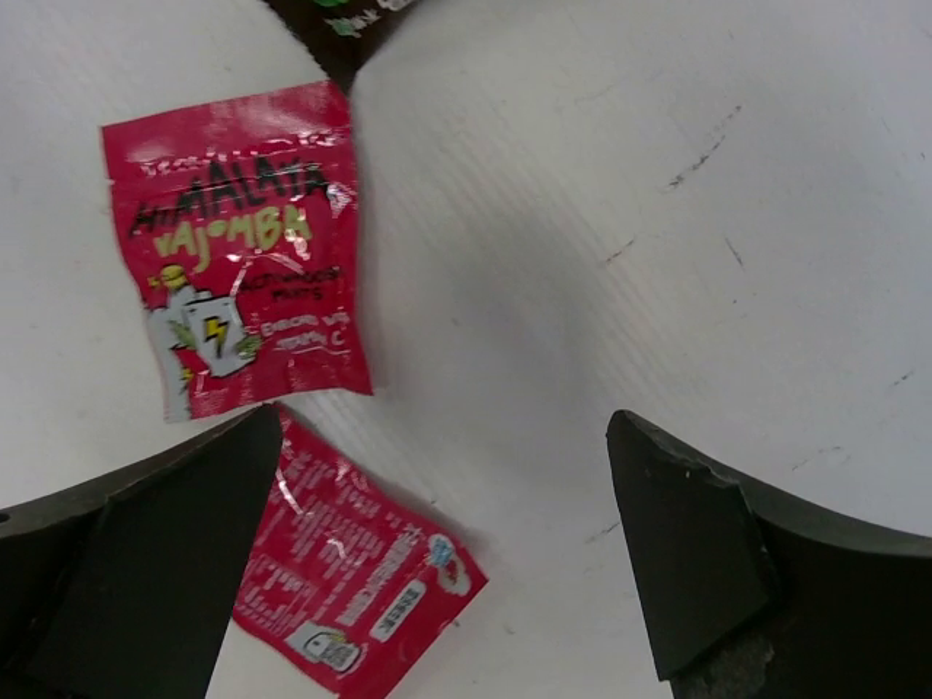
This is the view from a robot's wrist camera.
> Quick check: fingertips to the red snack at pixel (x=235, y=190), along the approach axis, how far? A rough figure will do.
0.08 m.
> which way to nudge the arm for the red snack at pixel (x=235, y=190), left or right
Left.
